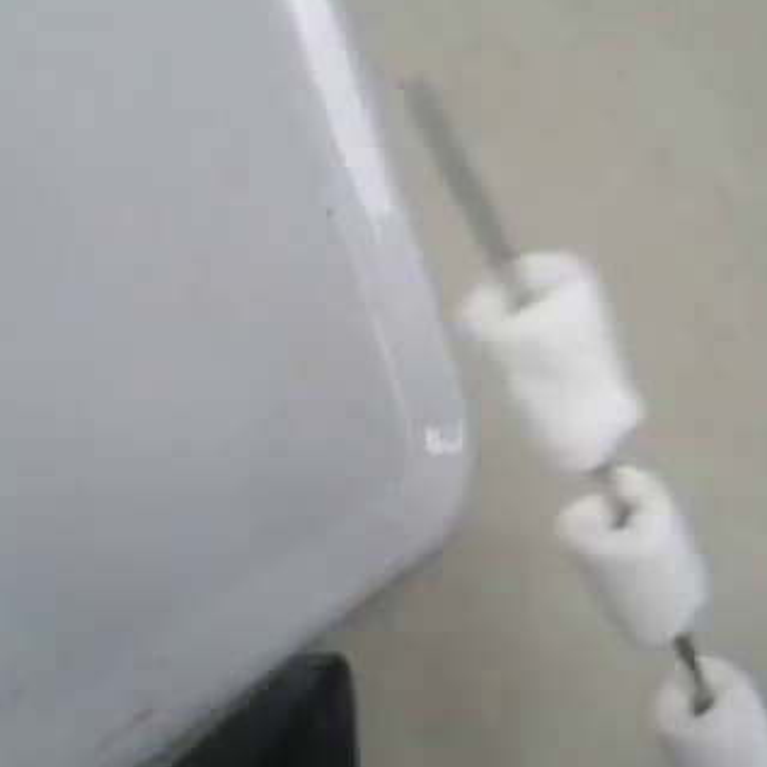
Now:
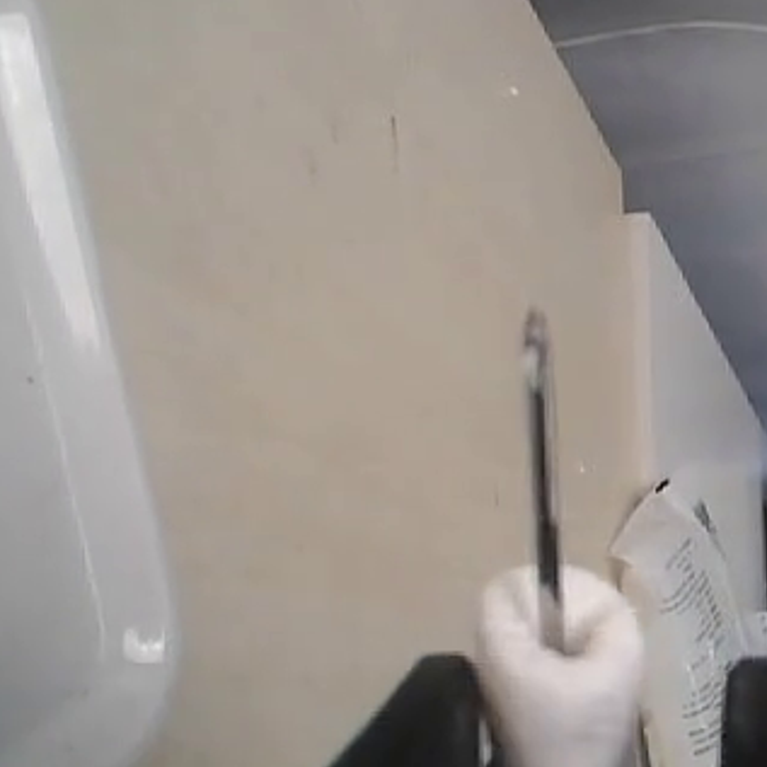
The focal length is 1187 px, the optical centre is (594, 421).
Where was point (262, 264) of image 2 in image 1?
[541, 101]
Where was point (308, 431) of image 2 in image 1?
[594, 260]
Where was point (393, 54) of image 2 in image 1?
out of view
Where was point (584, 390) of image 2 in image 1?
out of view
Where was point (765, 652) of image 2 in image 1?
out of view
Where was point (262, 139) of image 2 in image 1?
out of view
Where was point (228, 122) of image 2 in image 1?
out of view
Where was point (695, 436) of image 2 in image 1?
out of view
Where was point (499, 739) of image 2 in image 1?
moved
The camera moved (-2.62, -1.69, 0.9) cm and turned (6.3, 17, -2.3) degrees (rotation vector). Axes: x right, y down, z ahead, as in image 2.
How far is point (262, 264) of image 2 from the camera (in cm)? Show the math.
Same point in image 1: (541, 101)
Lens distortion: small
Corrected for the turn = (541, 101) rotated by (-6.3, -17, 2.3) degrees = (189, 215)
Parallax in x = 189 - 262 = -73 px
Pixels from centre = 189 - 594 = -405 px
Depth = (focal length · move right - pixels from centre · move ahead) / parallax = (1187 · (-2.62) - (-405) · 0.9) / (-73) = (-3109.94 - (-364.5)) / (-73) = -2745.44 / (-73) = 37.6 cm
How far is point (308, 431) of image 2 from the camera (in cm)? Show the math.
Same point in image 1: (594, 260)
Lens distortion: small
Corrected for the turn = (594, 260) rotated by (-6.3, -17, 2.3) degrees = (237, 381)
Parallax in x = 237 - 308 = -71 px
Pixels from centre = 237 - 594 = -357 px
Depth = (focal length · move right - pixels from centre · move ahead) / parallax = (1187 · (-2.62) - (-357) · 0.9) / (-71) = (-3109.94 - (-321.3)) / (-71) = -2788.64 / (-71) = 39.3 cm
